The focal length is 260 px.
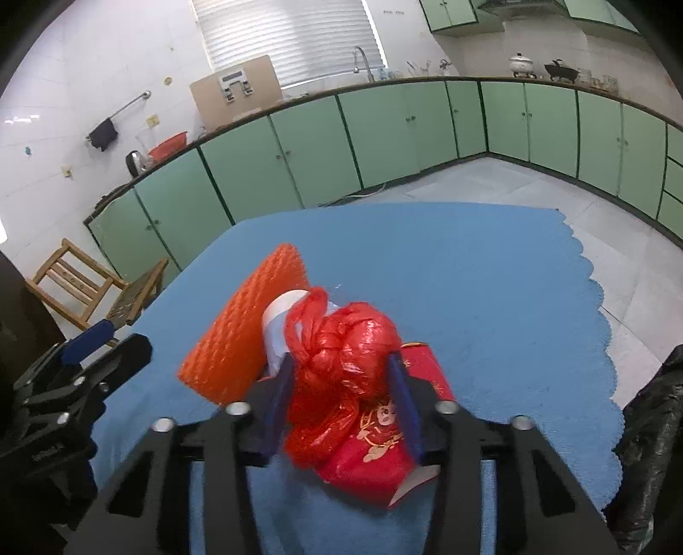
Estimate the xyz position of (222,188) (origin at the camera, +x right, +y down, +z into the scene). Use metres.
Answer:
(-0.713, -0.607, 1.361)

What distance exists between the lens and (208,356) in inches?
5.77

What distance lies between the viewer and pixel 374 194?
68.87 inches

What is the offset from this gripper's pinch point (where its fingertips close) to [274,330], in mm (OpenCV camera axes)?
(-44, -11, 33)

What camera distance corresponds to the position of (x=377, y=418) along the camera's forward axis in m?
0.109

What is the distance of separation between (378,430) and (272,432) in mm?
52

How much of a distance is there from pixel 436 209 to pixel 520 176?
1.845 m

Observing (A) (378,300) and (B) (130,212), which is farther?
(B) (130,212)

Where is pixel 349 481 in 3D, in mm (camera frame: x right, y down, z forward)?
(3, 81, 90)

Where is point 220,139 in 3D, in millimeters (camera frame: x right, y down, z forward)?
(-695, -863, 1201)

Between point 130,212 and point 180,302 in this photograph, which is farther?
point 130,212

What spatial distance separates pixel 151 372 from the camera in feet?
0.764

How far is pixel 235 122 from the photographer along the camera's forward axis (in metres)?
1.181

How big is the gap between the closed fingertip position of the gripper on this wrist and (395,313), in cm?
9.0

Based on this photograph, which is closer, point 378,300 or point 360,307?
point 360,307

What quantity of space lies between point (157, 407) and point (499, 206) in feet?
1.497

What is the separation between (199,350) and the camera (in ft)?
0.475

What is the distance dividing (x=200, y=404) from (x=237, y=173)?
1.496m

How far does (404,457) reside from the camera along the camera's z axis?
88 mm

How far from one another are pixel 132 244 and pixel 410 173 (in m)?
1.996

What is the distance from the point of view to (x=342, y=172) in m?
1.605

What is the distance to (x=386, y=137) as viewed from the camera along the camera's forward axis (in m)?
1.559

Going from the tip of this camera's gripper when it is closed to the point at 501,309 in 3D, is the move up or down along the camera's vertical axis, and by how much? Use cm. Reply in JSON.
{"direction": "up", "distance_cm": 2.2}

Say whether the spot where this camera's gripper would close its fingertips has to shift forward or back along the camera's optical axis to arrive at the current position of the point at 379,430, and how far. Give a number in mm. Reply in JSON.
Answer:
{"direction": "back", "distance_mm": 26}

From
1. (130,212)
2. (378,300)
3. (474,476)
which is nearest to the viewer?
(474,476)

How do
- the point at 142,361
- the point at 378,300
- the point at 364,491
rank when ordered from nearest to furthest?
the point at 364,491 → the point at 142,361 → the point at 378,300

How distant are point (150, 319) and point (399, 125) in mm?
1838
